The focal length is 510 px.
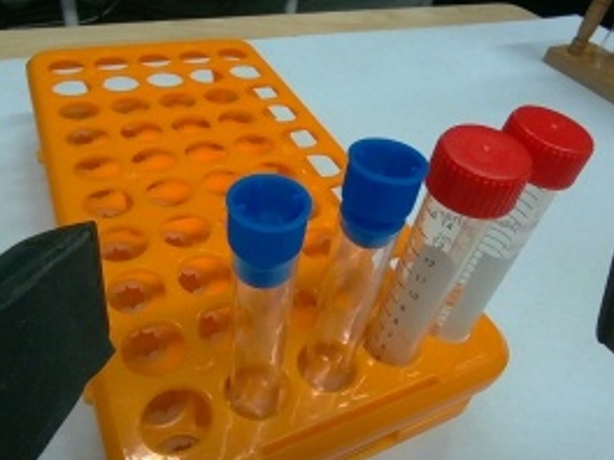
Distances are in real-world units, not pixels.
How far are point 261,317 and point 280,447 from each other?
4.0 centimetres

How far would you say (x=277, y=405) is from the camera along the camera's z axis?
136 mm

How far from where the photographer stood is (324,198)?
20.6 cm

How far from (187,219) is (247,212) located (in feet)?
0.316

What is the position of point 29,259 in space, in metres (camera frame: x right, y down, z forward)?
(-0.039, 0.004, 0.071)

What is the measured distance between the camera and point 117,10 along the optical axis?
185.9 centimetres

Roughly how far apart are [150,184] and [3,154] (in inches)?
5.01

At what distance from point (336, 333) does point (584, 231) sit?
228 mm

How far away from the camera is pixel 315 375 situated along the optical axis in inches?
5.65

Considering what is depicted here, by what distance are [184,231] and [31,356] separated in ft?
0.392

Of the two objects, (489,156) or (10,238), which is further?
(10,238)

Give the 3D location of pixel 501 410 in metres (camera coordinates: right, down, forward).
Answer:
(0.077, 0.072, 0.202)

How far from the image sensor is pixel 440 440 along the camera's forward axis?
0.617 feet

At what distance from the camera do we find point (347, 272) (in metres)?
0.118

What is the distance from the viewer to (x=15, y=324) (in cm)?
6.3

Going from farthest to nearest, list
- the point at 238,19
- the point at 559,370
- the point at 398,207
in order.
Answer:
1. the point at 238,19
2. the point at 559,370
3. the point at 398,207

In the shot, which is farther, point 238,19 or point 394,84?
point 238,19

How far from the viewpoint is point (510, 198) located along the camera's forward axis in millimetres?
106

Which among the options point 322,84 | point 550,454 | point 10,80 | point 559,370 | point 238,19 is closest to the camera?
point 550,454

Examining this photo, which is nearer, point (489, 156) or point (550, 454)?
point (489, 156)

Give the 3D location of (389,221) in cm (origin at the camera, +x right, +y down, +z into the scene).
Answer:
(1.7, -0.2, 10.4)

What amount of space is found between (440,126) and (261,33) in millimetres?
218

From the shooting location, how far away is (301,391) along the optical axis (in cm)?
14.1
